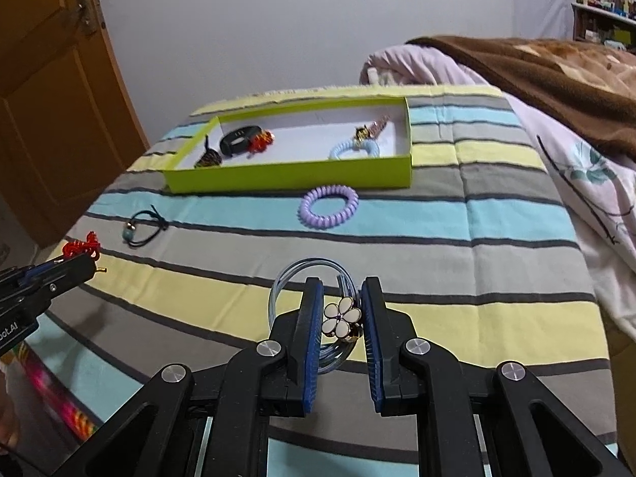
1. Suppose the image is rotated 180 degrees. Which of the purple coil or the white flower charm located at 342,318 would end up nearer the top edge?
The white flower charm
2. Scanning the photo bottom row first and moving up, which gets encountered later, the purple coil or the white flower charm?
The purple coil
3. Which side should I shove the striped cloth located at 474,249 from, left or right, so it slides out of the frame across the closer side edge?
Left
